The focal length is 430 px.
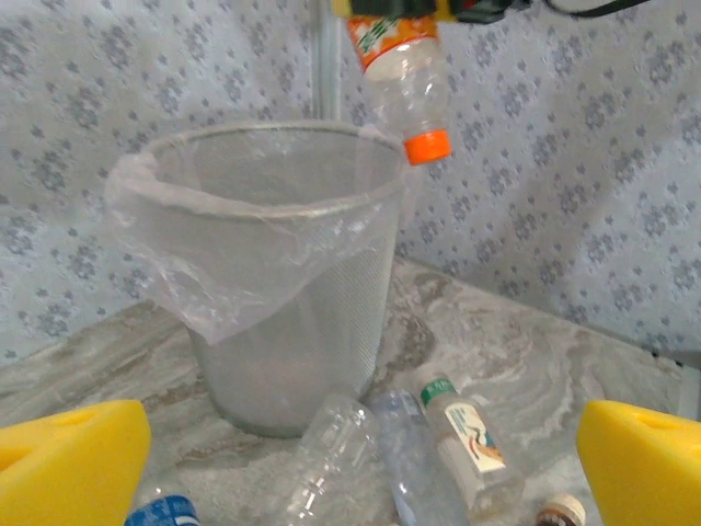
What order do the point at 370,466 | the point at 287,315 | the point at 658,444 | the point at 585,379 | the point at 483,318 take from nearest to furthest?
the point at 658,444 < the point at 287,315 < the point at 370,466 < the point at 585,379 < the point at 483,318

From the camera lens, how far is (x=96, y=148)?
55.1 cm

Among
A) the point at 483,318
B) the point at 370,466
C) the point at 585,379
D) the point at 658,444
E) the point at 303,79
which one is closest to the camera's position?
the point at 658,444

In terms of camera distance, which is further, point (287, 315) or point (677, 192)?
point (677, 192)

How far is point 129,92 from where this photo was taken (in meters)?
0.561

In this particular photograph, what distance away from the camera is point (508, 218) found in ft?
2.375

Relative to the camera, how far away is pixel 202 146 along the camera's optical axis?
47.7cm

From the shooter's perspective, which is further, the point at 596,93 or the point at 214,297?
the point at 596,93

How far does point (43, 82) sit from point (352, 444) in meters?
0.520

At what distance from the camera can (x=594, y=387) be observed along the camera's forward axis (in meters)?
0.539

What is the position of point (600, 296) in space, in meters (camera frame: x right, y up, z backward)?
(0.390, -0.052, -0.680)

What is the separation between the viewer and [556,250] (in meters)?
0.695

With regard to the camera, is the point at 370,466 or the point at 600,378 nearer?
the point at 370,466

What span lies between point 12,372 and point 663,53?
35.46 inches

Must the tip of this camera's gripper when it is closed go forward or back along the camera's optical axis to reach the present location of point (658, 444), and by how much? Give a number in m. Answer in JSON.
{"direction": "back", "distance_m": 0.023}

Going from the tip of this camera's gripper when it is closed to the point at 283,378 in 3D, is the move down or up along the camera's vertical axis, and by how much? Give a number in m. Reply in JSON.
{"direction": "down", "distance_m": 0.077}

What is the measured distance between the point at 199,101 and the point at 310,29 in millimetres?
266

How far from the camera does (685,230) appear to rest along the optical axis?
1.894 ft

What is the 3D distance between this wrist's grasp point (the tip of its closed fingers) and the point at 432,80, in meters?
0.242

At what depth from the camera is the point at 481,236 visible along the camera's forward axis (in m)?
0.769

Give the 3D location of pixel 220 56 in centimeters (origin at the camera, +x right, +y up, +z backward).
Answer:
(-20.5, 31.4, -64.7)

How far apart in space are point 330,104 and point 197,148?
41.9cm

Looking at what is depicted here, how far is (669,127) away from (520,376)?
0.371 meters

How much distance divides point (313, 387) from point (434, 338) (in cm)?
23.7

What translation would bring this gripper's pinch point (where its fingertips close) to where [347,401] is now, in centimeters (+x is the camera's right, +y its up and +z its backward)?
(-0.9, -9.9, -32.4)

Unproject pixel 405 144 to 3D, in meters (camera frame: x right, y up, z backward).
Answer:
(0.035, 0.084, -0.301)

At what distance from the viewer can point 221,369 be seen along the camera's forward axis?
42.5 centimetres
